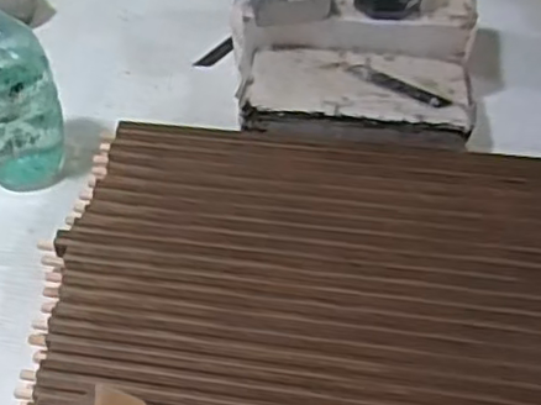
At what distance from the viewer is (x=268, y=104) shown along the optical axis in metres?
0.729

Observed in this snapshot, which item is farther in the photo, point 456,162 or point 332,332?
point 456,162

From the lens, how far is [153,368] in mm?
539

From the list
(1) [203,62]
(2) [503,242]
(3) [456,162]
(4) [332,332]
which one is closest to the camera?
(4) [332,332]

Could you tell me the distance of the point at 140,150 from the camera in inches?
27.03

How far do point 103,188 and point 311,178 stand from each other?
18.0cm

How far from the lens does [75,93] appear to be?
82.3 cm

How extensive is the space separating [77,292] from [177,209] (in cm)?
11.0

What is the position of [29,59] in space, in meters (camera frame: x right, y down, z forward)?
(-0.208, -0.123, 0.660)

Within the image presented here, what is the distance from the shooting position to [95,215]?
2.093 feet

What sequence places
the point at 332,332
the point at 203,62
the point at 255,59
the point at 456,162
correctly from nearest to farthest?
the point at 332,332 < the point at 456,162 < the point at 255,59 < the point at 203,62

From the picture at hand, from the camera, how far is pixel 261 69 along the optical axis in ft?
2.501

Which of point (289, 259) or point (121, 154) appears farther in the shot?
point (121, 154)

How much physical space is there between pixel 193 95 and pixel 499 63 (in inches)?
12.96

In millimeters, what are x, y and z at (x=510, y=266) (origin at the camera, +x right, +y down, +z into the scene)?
(182, 50, 616)

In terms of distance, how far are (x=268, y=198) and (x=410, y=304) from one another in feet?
0.489

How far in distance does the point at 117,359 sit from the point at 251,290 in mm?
117

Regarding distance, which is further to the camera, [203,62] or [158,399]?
[203,62]

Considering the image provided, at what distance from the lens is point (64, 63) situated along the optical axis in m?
0.858

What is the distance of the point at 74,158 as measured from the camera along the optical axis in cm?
75.7

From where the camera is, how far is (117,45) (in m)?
0.892

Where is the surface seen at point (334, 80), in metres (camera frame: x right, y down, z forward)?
(0.058, -0.112, 0.746)

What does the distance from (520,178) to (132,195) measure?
12.72 inches
